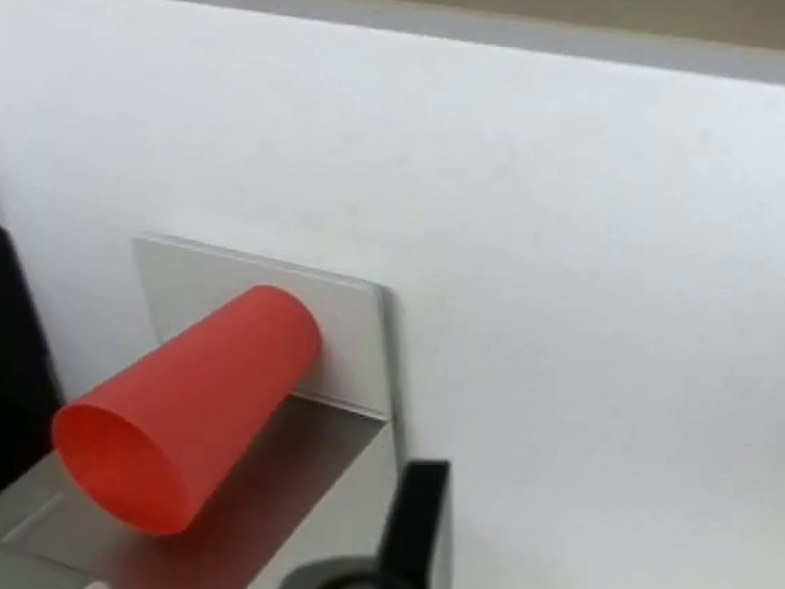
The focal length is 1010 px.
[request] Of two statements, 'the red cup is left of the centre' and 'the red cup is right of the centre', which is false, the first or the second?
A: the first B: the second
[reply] B
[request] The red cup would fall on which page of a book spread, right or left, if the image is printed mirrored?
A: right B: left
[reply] A
